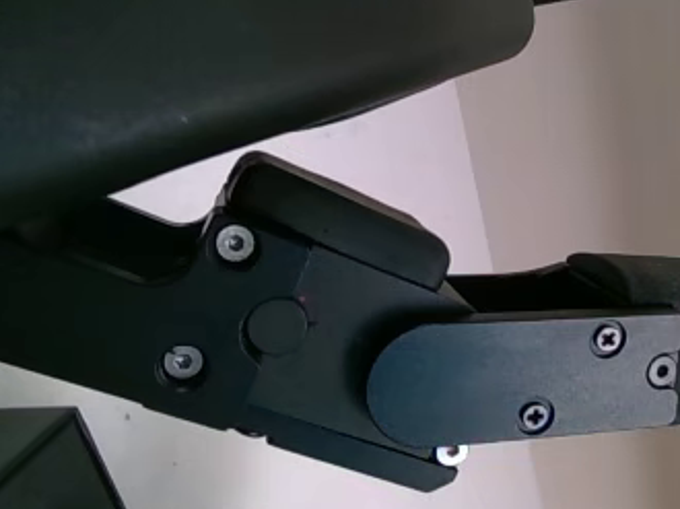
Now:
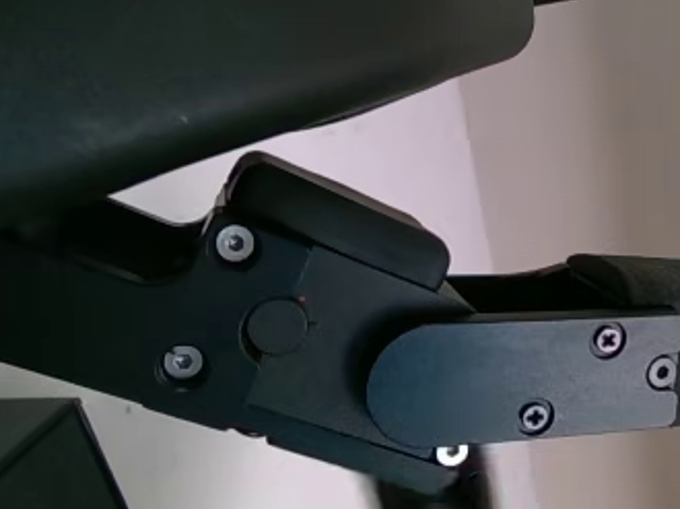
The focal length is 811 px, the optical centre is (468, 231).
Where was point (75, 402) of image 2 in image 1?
[74, 412]
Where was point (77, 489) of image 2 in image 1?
[77, 498]
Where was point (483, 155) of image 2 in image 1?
[482, 155]
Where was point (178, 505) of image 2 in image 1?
out of view
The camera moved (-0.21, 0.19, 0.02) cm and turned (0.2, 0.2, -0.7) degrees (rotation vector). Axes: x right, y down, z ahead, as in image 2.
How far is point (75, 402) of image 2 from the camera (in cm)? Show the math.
In image 1: (74, 412)
Lens distortion: small
With the camera's turn undone = (74, 412) rotated by (-0.2, -0.2, 0.7) degrees = (68, 410)
Parallax in y = 410 − 402 = 8 px, too small to triangulate
Depth ≈ 21.1 cm
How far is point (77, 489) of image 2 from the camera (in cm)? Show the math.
In image 1: (77, 498)
Lens distortion: small
With the camera's turn undone = (77, 498) rotated by (-0.2, -0.2, 0.7) degrees = (70, 497)
Parallax in y = 497 − 489 = 8 px, too small to triangulate
Depth ≈ 20.7 cm
